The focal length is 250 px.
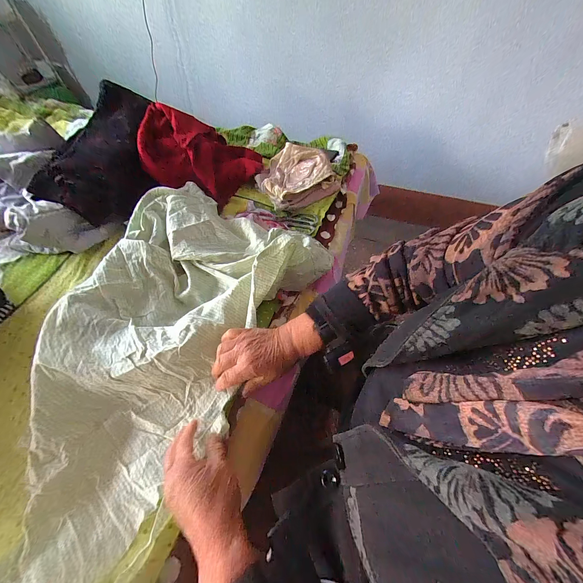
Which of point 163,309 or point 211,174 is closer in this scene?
point 163,309

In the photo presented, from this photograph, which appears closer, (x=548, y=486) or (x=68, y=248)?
(x=548, y=486)

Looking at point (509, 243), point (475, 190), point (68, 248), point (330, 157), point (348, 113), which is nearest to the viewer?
point (509, 243)

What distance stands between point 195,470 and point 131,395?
18.9 cm

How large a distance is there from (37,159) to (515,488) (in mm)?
1024

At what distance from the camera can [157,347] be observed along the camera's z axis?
38.8 centimetres

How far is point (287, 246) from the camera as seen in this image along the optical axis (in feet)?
1.50

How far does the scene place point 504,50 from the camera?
764 mm

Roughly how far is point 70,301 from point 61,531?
0.31 metres

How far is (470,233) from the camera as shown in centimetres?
26.3

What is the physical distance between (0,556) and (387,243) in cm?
152.9

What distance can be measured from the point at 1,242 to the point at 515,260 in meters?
0.97

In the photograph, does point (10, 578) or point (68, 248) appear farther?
point (68, 248)

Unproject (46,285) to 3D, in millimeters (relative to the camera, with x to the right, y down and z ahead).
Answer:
(-549, -14, 563)

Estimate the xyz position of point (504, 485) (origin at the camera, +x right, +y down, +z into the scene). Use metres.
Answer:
(0.111, 0.101, 0.131)

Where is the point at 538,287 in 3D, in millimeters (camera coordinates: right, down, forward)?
(157, -3, 160)

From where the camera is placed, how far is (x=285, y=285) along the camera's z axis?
1.685 ft

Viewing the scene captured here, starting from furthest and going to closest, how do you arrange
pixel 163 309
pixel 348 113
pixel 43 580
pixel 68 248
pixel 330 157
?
pixel 348 113
pixel 330 157
pixel 68 248
pixel 163 309
pixel 43 580

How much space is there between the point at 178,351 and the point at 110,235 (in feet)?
1.41

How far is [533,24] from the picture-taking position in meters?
0.72

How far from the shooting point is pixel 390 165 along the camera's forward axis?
3.767ft

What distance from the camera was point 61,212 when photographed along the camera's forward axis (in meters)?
0.57

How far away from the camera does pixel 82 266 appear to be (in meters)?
0.59
